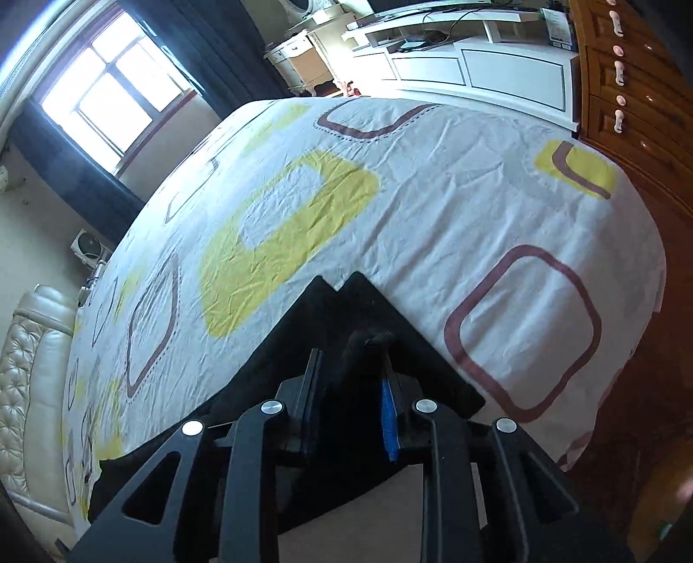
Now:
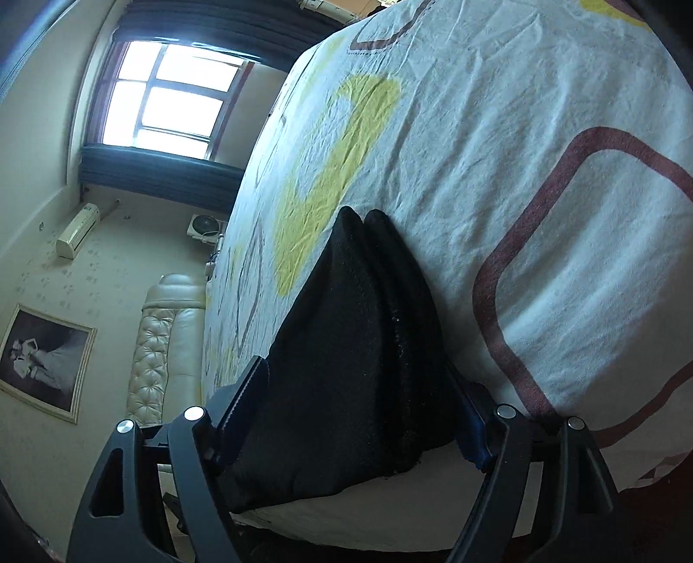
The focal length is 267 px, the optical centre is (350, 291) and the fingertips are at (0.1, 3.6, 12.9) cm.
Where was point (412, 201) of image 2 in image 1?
[392, 272]
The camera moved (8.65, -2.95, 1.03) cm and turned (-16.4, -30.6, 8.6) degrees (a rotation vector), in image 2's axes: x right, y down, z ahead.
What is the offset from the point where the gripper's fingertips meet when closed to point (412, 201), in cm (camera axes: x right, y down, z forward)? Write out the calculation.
In image 1: (392, 272)
Lens distortion: small
With the camera's turn undone = (392, 272) rotated by (16.4, 30.6, -8.6) degrees = (570, 149)
Shift in x = 570 - 412 = 158 px
Pixels from centre = 570 - 350 = 220 px
Depth = (focal length * move right - pixels from centre * move ahead) / shift = (267 * 8.65 - 220 * 1.03) / 158 = (2309.55 - 226.6) / 158 = 2082.95 / 158 = 13.2 cm
Right of the camera ≈ 3.2 cm
Down from the camera ≈ -4.7 cm
Offset = (right, down, depth) - fingertips = (3.2, -4.7, 13.2) - (0.1, 3.6, 12.9) = (3.1, -8.3, 0.3) cm
Between the fingers? no
